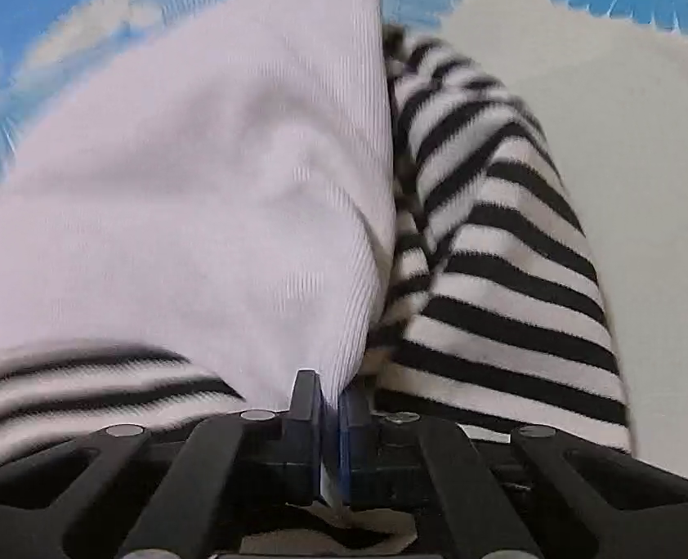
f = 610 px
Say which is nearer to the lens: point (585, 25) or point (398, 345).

point (398, 345)

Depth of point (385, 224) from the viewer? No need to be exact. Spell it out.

seventeen centimetres

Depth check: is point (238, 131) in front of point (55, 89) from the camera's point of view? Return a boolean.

true

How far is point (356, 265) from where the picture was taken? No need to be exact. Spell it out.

sixteen centimetres

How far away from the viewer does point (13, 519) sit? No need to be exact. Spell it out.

six centimetres

